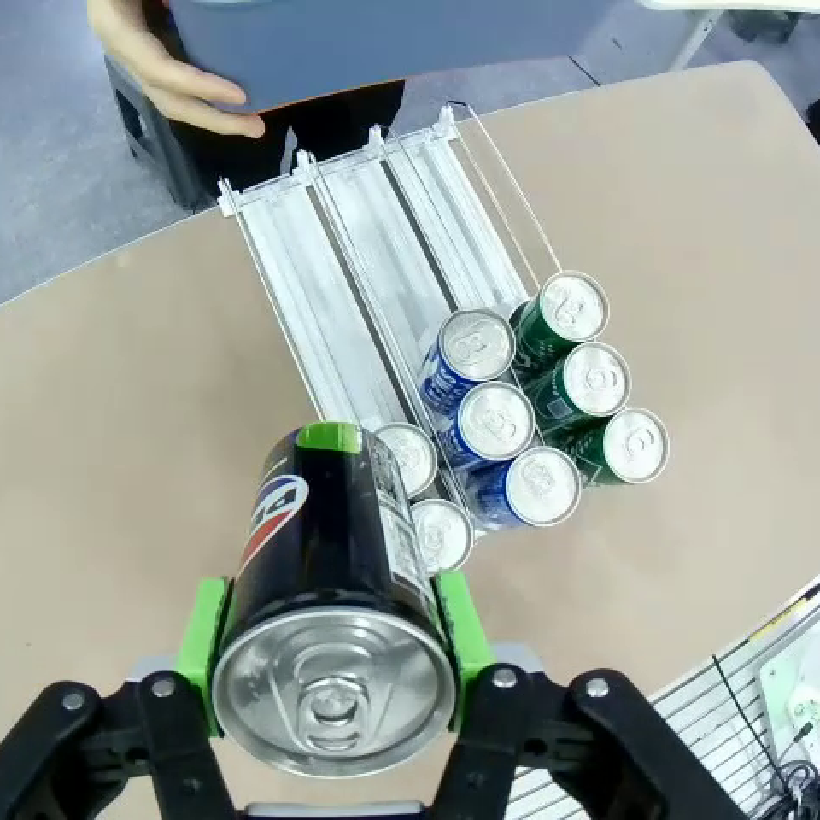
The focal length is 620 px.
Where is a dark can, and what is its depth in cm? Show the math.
Pixel: (566, 315)
Opposite edges: (535, 295), (571, 350)
Apparent size = √((571 − 535)² + (350 − 295)²) = 66 px
True size ≈ 4.5 cm
Distance = focal length × true size ÷ apparent size = 620 × 4.5 ÷ 66 = 42.3 cm
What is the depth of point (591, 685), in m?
0.10
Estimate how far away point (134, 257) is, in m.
0.56
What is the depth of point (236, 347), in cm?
54.3
